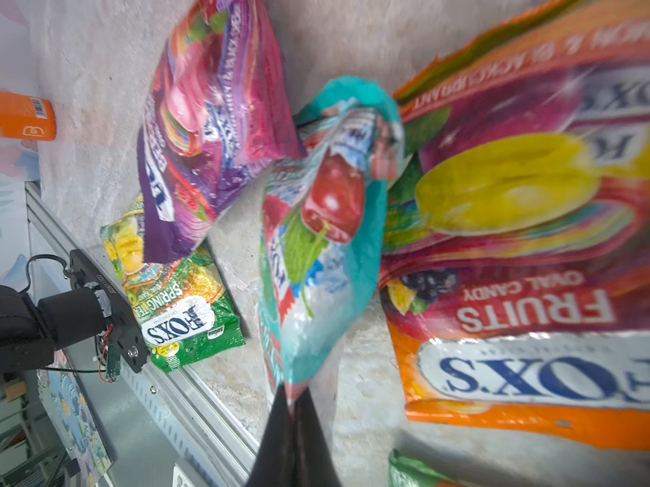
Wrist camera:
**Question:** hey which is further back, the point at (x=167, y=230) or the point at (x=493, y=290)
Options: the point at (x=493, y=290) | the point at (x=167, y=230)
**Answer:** the point at (x=167, y=230)

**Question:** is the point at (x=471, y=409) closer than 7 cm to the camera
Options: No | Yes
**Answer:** No

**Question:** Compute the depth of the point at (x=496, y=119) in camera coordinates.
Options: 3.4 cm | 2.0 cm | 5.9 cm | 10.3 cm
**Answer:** 10.3 cm

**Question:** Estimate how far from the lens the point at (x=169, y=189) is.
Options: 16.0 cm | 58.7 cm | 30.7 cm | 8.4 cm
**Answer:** 16.0 cm

